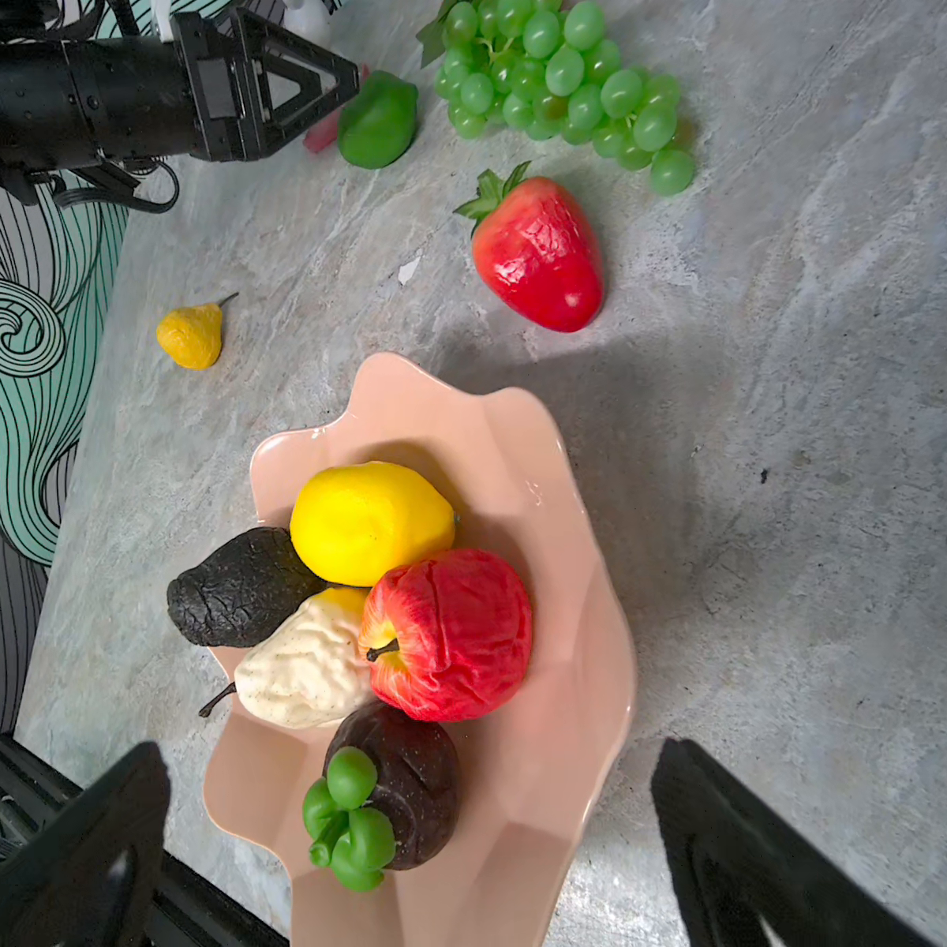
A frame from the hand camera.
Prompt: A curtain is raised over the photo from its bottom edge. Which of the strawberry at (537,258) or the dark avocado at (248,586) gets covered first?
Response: the dark avocado

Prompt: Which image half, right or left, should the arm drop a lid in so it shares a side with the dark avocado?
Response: left

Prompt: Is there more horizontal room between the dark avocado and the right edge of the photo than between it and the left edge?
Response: yes

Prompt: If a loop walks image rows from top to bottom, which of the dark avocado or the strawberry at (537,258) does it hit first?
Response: the strawberry

